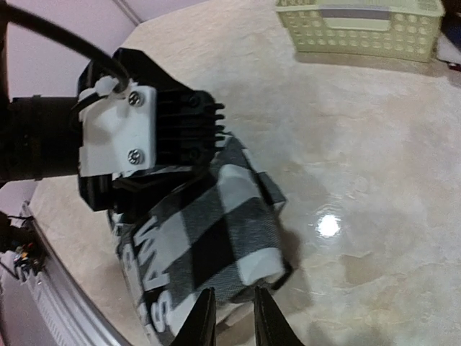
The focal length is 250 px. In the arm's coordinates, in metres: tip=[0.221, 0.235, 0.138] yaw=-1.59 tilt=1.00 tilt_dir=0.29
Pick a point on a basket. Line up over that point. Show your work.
Basket: pixel (400, 29)
Spot straight below the gripper: (297, 293)
Offset right in the picture ≈ 0.178 m
Offset up in the picture ≈ 0.233 m
Picture right, in the arm's axes = (cos(yaw), sin(yaw)) = (cos(-1.59), sin(-1.59)) = (-0.019, -1.000)
Picture up, in the arm's axes = (-sin(yaw), cos(yaw)) = (1.000, -0.019)
Move = offset right · picture right + offset up · picture up = 0.178 · (-0.019, -1.000) + 0.233 · (1.000, -0.019) = (0.230, -0.182) m
Target = tip + move = (0.221, 0.235) + (0.230, -0.182) = (0.451, 0.053) m
Length of the move = √(0.230² + (-0.182)²) = 0.293 m
Lined up before moving (within 0.02 m)? 0.293 ≥ 0.02, so no
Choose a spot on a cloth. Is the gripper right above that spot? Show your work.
Cloth: pixel (210, 234)
Spot straight below the gripper: (297, 293)
Offset right in the picture ≈ -0.036 m
Offset up in the picture ≈ 0.041 m
Picture right, in the arm's axes = (cos(yaw), sin(yaw)) = (cos(-1.59), sin(-1.59)) = (-0.019, -1.000)
Picture up, in the arm's axes = (-sin(yaw), cos(yaw)) = (1.000, -0.019)
Move = offset right · picture right + offset up · picture up = -0.036 · (-0.019, -1.000) + 0.041 · (1.000, -0.019) = (0.042, 0.035) m
Target = tip + move = (0.221, 0.235) + (0.042, 0.035) = (0.263, 0.270) m
Length of the move = √(0.042² + 0.035²) = 0.055 m
Lined up (within 0.02 m)? 0.055 ≥ 0.02, so no
